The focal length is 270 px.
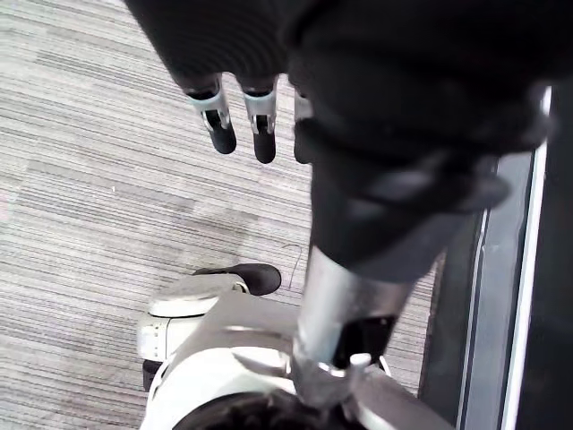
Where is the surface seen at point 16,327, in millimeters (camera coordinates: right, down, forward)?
(-533, 198, 511)

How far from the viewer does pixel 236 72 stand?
8.8 centimetres

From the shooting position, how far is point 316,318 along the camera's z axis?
8.9 centimetres

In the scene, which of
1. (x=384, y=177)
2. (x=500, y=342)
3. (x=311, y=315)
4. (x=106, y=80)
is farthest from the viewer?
(x=106, y=80)

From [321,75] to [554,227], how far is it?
2.138 ft

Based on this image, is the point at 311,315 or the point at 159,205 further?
the point at 159,205

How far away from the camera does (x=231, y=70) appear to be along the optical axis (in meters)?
0.087

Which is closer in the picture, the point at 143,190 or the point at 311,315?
the point at 311,315

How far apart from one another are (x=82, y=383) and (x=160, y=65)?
2.228 ft

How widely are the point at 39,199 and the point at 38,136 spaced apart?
133 mm

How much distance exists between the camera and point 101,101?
1.911ft

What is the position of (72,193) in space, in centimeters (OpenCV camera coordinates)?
(-45.3, -6.4, 55.1)

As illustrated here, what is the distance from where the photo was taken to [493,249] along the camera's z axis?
0.506 m

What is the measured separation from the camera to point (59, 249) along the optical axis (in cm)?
53.6

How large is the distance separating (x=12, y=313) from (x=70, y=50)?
1.843 feet

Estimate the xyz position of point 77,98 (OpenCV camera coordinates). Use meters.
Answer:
(-0.464, -0.268, 0.576)

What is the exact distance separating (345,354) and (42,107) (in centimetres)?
78.0

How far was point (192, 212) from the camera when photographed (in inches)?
22.70

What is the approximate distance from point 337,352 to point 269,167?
0.553 meters

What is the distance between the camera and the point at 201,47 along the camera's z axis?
0.077 metres

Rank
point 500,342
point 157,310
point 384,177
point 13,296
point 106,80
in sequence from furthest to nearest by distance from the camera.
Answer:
point 106,80 > point 13,296 > point 500,342 > point 157,310 > point 384,177

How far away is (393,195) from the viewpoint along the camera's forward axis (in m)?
0.061

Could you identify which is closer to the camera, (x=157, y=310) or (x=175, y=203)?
(x=157, y=310)
